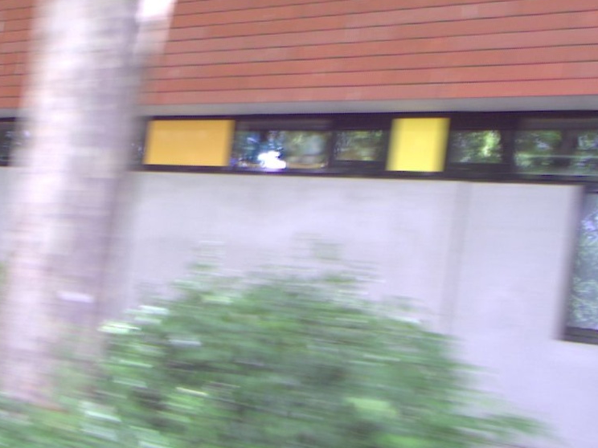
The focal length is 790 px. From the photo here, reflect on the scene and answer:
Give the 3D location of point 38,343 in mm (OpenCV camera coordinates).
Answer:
(-1067, 465, 3131)

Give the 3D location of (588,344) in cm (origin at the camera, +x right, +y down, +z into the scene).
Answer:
(285, 118, 825)

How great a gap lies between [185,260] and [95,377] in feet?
23.5

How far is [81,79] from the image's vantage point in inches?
129

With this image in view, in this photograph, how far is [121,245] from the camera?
3346mm

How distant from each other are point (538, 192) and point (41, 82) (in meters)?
6.43

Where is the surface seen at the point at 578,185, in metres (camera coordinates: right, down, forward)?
(2.81, -0.35, 8.63)

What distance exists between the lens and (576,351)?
8.32m

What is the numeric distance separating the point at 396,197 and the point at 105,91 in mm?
6331

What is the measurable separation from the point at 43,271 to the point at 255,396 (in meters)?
1.24

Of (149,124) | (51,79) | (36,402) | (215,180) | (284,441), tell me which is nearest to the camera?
(36,402)

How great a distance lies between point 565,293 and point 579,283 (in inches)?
6.1

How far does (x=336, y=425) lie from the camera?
3.70 metres

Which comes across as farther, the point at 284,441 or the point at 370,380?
the point at 284,441

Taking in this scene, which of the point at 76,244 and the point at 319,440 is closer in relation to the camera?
the point at 76,244

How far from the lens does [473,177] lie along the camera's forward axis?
29.7 ft

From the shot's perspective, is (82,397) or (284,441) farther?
(284,441)

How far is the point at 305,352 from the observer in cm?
393

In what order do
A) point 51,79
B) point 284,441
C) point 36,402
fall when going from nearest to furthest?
1. point 36,402
2. point 51,79
3. point 284,441

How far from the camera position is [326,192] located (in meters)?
9.72

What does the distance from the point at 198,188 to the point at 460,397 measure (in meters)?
7.19

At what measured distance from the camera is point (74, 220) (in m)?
3.20

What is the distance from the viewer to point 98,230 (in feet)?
10.7
